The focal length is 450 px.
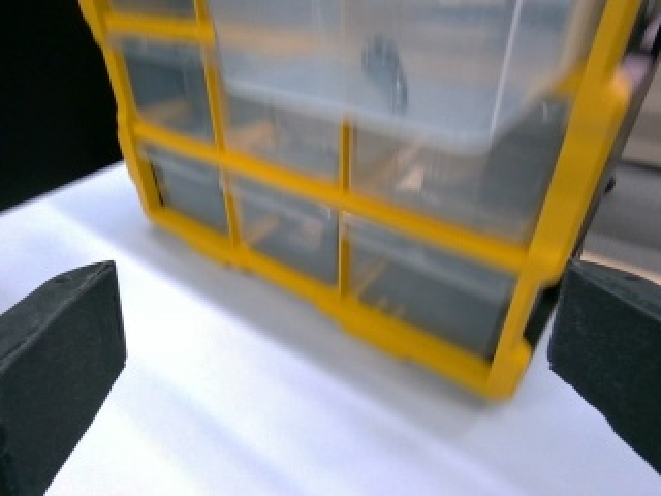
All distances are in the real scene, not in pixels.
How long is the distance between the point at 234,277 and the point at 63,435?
1.137ft

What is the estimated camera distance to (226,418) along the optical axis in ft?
0.971

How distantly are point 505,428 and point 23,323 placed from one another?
0.290 metres

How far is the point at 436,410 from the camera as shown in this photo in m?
0.300

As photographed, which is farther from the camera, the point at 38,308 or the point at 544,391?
the point at 544,391

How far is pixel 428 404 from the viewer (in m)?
0.303

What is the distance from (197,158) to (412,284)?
0.208 meters

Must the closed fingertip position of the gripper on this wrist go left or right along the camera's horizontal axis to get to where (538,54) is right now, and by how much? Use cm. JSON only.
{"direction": "right", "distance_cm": 8.1}

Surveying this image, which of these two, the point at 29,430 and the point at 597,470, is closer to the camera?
the point at 29,430

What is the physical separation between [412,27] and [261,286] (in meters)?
0.260

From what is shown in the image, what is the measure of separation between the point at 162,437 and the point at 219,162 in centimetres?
20.8

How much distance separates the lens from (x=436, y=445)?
0.280m

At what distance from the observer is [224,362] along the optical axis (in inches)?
13.10

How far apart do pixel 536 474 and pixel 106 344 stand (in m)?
0.267

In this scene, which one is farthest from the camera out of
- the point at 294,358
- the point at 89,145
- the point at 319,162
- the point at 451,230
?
the point at 89,145

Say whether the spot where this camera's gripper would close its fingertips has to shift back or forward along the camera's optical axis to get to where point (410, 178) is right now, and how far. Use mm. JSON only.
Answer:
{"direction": "forward", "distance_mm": 156}

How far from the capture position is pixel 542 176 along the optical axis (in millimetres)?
221

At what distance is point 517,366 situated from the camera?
0.273 meters

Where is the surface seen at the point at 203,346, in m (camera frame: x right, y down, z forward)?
(-0.100, 0.077, 0.347)

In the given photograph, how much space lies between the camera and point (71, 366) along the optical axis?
71 millimetres

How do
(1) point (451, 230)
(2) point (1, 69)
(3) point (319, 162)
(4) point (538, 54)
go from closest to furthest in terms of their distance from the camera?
(4) point (538, 54) < (1) point (451, 230) < (3) point (319, 162) < (2) point (1, 69)

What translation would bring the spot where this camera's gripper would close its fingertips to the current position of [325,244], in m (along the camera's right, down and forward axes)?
(-0.004, -0.009, 0.231)

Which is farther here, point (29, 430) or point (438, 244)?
point (438, 244)

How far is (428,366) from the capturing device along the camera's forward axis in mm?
317

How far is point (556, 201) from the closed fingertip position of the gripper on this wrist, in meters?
0.150

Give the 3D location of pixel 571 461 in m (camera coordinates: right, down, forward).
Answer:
(0.139, 0.124, 0.270)

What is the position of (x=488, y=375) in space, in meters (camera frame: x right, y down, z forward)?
(0.099, 0.080, 0.292)
